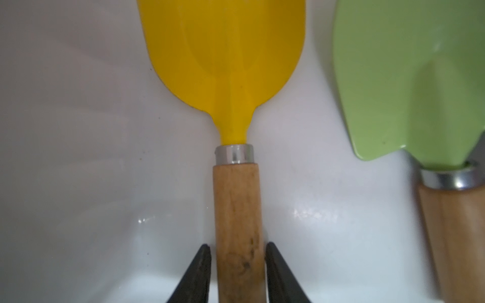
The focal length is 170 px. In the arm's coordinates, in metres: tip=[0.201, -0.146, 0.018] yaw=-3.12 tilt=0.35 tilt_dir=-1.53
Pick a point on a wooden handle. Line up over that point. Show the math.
Wooden handle: at (240, 245)
Where the gripper would land: (238, 251)
Gap right in the picture: about 0.001 m
Gap up in the picture: about 0.018 m
Picture right, in the arm's axes = (cos(yaw), sin(yaw)) = (cos(-3.12), sin(-3.12)) = (-1.000, -0.022)
Picture up, in the arm's axes = (-sin(yaw), cos(yaw)) = (0.022, -1.000)
Move = gap right * picture right + gap up * picture up = 0.001 * (-1.000, -0.022) + 0.018 * (0.022, -1.000) = (-0.001, -0.018) m
New position = tip + move = (0.201, -0.146) + (-0.001, -0.018) = (0.200, -0.164) m
Length of the move = sqrt((-0.001)^2 + (-0.018)^2) = 0.018 m
Lined up already (within 0.02 m)? 0.018 < 0.02, so yes
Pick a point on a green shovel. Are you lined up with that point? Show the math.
Green shovel: at (410, 46)
Where the gripper would land: (238, 251)
Gap right in the picture: about 0.070 m
Gap up in the picture: about 0.094 m
Picture right, in the arm's axes = (cos(yaw), sin(yaw)) = (cos(-3.12), sin(-3.12)) = (-1.000, -0.022)
Picture up, in the arm's axes = (-sin(yaw), cos(yaw)) = (0.022, -1.000)
Move = gap right * picture right + gap up * picture up = 0.070 * (-1.000, -0.022) + 0.094 * (0.022, -1.000) = (-0.068, -0.096) m
New position = tip + move = (0.201, -0.146) + (-0.068, -0.096) = (0.133, -0.242) m
Length of the move = sqrt((-0.068)^2 + (-0.096)^2) = 0.118 m
Lined up (within 0.02 m)? 0.118 >= 0.02, so no
